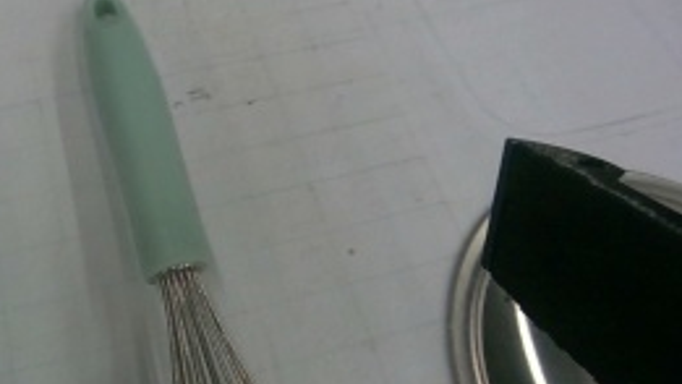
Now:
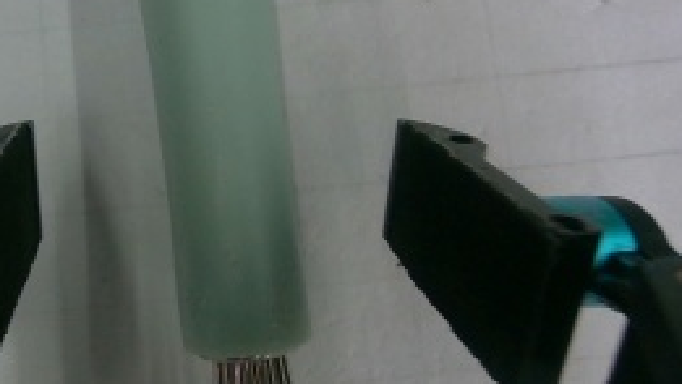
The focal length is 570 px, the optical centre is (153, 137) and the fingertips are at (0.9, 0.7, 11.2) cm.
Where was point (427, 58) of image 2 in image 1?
[256, 133]
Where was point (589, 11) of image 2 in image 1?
[333, 101]
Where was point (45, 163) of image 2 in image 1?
[53, 212]
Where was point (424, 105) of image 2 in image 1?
[258, 156]
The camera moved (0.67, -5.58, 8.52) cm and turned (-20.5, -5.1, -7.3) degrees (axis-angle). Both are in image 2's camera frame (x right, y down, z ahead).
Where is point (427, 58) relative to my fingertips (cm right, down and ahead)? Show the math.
Same point in image 1: (256, 133)
Lens distortion: small
Corrected for the turn = (256, 133) rotated by (20.5, 5.1, 7.3) degrees = (332, -64)
Disparity in y = -64 - 58 = -122 px
Pixels from centre = -64 - 137 = -201 px
Depth = (focal length · move down - pixels from centre · move ahead) / disparity = (570 · (-5.58) - (-201) · 8.52) / (-122) = (-3180.6 - (-1712.52)) / (-122) = -1468.08 / (-122) = 12.0 cm
Right of the camera = (x - centre x) · depth / focal length = (427 - 153) · 12.0 / 570 = 5.8 cm
Down from the camera = (y - centre y) · depth / focal length = (58 - 137) · 12.0 / 570 = -1.7 cm
Offset = (right, down, depth) - fingertips = (5.8, -1.7, 12.0) - (0.9, 0.7, 11.2) = (4.9, -2.4, 0.8) cm
If I closed now, would that point be between the fingertips? no
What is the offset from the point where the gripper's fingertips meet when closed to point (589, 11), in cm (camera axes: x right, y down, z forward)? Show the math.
Same point in image 1: (333, 101)
Lens distortion: small
Corrected for the turn = (333, 101) rotated by (20.5, 5.1, 7.3) degrees = (427, -92)
Disparity in x = 427 - 589 = -162 px
Pixels from centre = 427 - 153 = 274 px
Depth = (focal length · move right - pixels from centre · move ahead) / disparity = (570 · 0.67 - 274 · 8.52) / (-162) = (381.9 - 2334.48) / (-162) = -1952.58 / (-162) = 12.1 cm
Right of the camera = (x - centre x) · depth / focal length = (589 - 153) · 12.1 / 570 = 9.3 cm
Down from the camera = (y - centre y) · depth / focal length = (11 - 137) · 12.1 / 570 = -2.7 cm
Offset = (right, down, depth) - fingertips = (9.3, -2.7, 12.1) - (0.9, 0.7, 11.2) = (8.4, -3.4, 0.9) cm
If I closed now, would that point be between the fingertips? no
